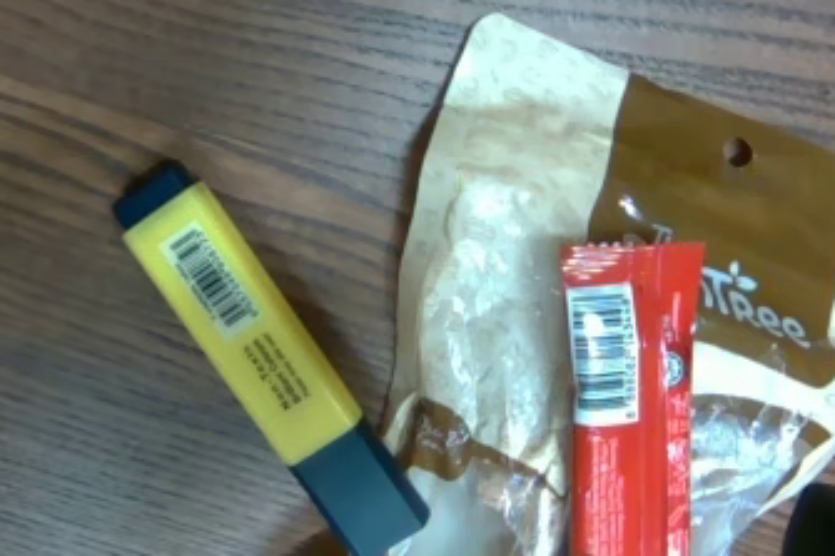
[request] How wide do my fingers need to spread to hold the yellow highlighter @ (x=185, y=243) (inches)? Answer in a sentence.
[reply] For the yellow highlighter @ (x=185, y=243), the width is 0.9 in.
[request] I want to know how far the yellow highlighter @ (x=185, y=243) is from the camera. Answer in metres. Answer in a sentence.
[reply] In camera coordinates, the yellow highlighter @ (x=185, y=243) has a depth of 0.204 m.
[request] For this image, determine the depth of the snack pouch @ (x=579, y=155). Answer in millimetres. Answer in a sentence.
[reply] The snack pouch @ (x=579, y=155) is at a depth of 203 mm.
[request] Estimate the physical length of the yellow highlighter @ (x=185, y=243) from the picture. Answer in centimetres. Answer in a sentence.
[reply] The object referred to as the yellow highlighter @ (x=185, y=243) is roughly 11.6 cm long.
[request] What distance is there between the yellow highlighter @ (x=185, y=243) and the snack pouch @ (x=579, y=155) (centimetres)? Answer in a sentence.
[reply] The 3D distance between the yellow highlighter @ (x=185, y=243) and the snack pouch @ (x=579, y=155) comes to 10.1 cm.
